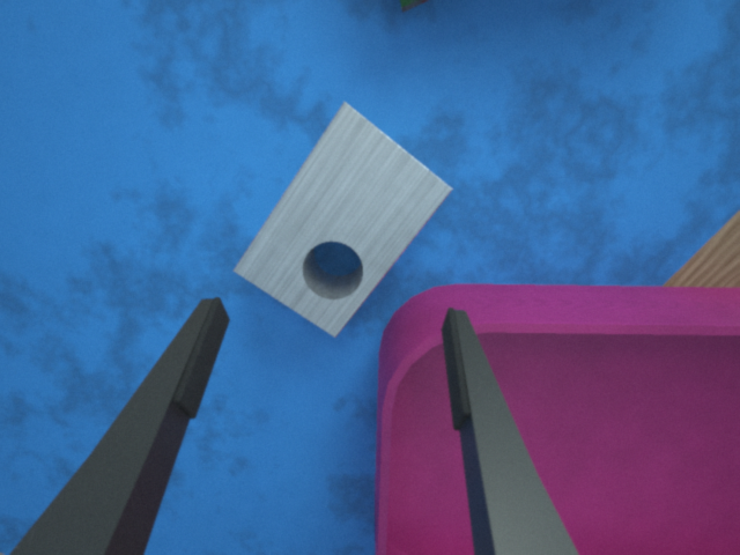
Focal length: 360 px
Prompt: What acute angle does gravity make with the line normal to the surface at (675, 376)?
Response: approximately 0°

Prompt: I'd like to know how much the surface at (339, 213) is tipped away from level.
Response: approximately 0°

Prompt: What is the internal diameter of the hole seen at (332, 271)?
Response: approximately 0.025 meters

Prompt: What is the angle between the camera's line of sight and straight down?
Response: approximately 18°

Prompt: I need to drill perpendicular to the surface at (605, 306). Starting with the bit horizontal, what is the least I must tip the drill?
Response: approximately 0°

